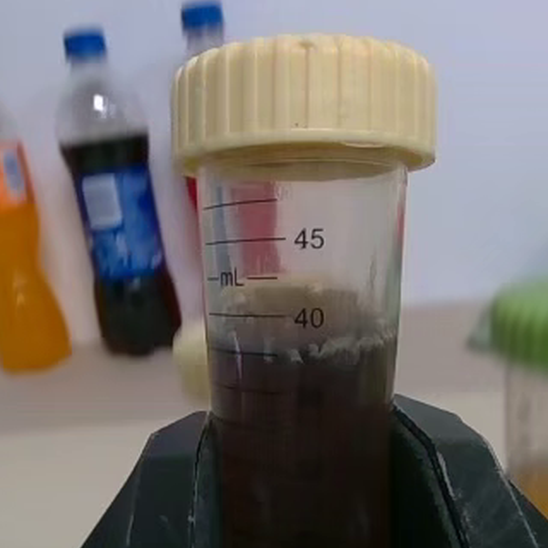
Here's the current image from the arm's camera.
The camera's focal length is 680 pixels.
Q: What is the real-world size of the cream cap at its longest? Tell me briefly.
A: Judging from the image, the cream cap is about 1.2 in long.
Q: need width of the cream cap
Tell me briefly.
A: The physical width of the cream cap comes out to 0.5 in.
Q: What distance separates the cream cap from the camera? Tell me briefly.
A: In this image, the depth of the cream cap is roughly 2.8 in.
